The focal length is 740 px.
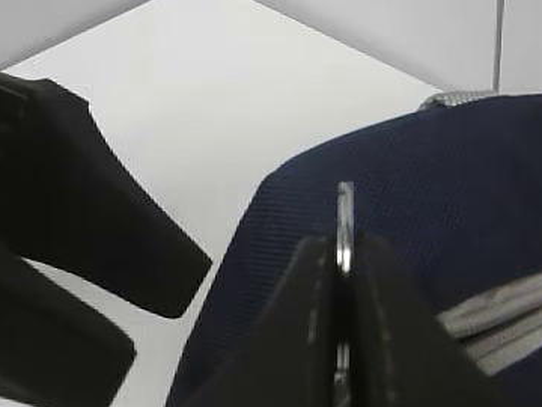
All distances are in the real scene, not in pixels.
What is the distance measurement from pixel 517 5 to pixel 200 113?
0.924 feet

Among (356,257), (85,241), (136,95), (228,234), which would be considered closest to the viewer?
(356,257)

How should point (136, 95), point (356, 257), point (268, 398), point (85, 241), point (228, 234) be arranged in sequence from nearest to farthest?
point (268, 398), point (356, 257), point (85, 241), point (228, 234), point (136, 95)

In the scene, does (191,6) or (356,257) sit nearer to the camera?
(356,257)

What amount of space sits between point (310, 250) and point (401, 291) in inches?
0.69

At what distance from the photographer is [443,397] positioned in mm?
75

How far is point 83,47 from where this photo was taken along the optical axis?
2.500 feet

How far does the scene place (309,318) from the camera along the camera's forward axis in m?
0.092

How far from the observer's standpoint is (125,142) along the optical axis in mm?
633

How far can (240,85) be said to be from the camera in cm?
66.4

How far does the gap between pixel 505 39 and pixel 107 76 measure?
377 millimetres

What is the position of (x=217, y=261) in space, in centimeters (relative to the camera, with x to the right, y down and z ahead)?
(-3.6, 3.9, 51.7)

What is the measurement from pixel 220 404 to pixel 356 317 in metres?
0.025

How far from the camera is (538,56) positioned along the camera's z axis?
0.508 metres

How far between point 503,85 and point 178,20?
0.366 metres

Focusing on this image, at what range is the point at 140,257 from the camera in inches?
9.06

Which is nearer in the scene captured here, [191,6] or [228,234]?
[228,234]

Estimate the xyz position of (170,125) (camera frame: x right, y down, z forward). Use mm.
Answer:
(-85, -66, 638)

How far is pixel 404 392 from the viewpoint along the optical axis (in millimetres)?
76

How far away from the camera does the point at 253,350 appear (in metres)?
0.086

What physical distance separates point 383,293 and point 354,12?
23.82 inches

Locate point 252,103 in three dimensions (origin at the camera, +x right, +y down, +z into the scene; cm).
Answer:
(-1.7, -8.7, 64.2)

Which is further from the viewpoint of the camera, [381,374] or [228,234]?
[228,234]
